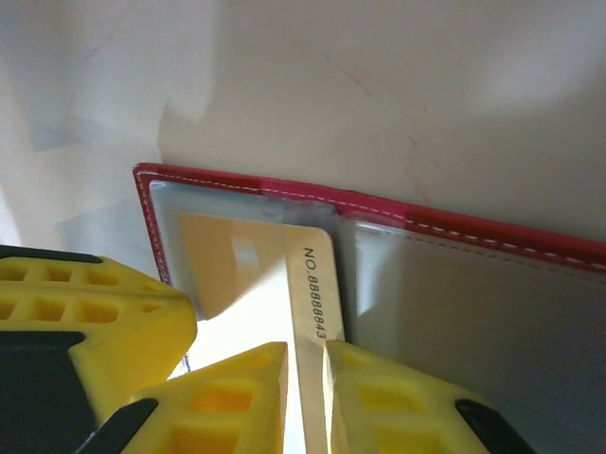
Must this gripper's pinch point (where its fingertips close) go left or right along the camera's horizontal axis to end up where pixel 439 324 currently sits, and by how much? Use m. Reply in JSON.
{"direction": "right", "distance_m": 0.028}

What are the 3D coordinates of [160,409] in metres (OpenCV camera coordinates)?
(-0.023, 0.030, 0.061)

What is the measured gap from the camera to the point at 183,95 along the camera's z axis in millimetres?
108

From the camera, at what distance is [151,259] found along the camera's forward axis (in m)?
0.16

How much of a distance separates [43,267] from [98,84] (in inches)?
2.71

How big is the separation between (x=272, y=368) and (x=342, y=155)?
47 millimetres

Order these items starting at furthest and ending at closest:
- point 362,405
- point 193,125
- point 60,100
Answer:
point 60,100
point 193,125
point 362,405

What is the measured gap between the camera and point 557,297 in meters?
0.06

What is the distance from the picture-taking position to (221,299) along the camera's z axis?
0.12 meters

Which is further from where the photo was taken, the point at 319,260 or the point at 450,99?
the point at 319,260

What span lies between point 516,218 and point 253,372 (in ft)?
0.19

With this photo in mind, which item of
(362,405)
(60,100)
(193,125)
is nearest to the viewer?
(362,405)

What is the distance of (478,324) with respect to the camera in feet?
0.24

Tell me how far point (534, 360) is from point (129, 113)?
0.14 meters

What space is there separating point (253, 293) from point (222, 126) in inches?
1.92

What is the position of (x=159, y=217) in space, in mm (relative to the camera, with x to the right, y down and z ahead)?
(-48, -3, 125)

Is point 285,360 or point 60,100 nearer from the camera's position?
point 285,360

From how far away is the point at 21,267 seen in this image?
11.3 cm

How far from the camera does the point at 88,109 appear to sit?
0.488 feet

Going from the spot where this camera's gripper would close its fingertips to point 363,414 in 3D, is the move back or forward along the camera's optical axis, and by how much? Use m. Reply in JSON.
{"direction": "back", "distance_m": 0.035}

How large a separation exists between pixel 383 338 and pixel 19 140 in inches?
9.45

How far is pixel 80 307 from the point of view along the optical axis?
10.3cm

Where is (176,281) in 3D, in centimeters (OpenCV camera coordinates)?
(-4.6, 2.0, 13.6)

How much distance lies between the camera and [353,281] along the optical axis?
0.09 metres

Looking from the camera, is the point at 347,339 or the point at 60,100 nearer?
the point at 347,339

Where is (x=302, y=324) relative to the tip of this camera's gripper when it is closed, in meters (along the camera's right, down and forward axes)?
(-0.001, -0.007, 0.006)

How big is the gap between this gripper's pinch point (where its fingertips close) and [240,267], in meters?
0.03
